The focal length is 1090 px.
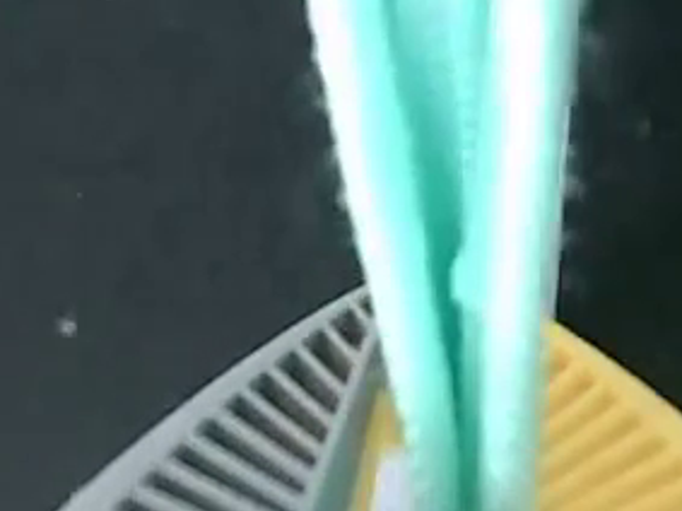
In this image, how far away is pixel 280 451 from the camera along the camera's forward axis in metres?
0.102

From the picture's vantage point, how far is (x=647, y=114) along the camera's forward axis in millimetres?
222

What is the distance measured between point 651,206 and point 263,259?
9.7 cm

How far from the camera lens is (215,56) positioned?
27.7 centimetres

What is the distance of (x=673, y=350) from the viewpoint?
22.2 cm

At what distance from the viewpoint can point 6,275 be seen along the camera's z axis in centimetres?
31.5

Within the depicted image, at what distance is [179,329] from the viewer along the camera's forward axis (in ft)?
0.940

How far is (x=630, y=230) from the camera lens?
8.87 inches

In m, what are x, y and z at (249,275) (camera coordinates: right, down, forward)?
(-0.022, 0.005, 0.275)

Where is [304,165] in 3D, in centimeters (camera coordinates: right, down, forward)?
(-0.9, -2.2, 26.6)

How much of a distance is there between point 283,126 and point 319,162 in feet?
0.044

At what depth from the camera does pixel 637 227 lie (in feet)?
0.736

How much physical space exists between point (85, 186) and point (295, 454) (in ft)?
0.689

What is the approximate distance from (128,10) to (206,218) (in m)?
0.059

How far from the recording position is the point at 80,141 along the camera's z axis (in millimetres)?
299

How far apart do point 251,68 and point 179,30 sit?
0.024 m

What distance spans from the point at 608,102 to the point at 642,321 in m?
0.047

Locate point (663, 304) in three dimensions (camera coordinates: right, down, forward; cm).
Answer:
(6.6, 1.1, 22.3)
